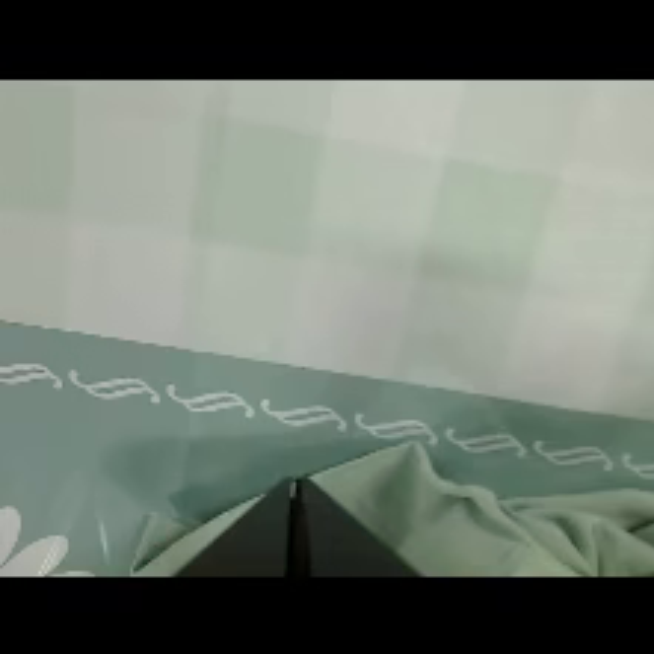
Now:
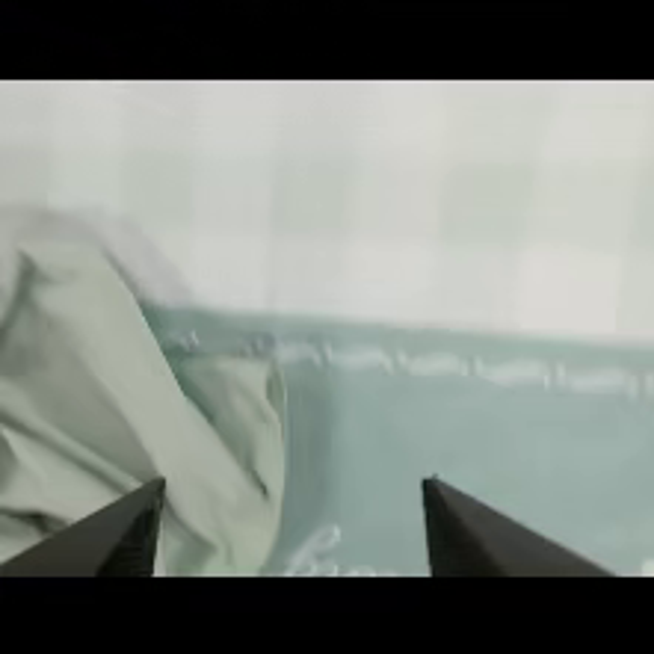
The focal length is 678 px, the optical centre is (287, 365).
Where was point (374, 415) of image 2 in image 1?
hidden
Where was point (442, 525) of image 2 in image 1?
on the gripper
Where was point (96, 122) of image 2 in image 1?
out of view
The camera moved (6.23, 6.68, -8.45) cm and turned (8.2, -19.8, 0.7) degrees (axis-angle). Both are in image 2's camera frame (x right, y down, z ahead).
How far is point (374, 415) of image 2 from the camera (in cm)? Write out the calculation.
Match in image 1: hidden, so can't triangulate
Depth by eye: about 34.4 cm
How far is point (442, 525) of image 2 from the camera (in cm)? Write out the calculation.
Match in image 1: it moves with the camera, so can't triangulate
Depth by eye: about 17.7 cm
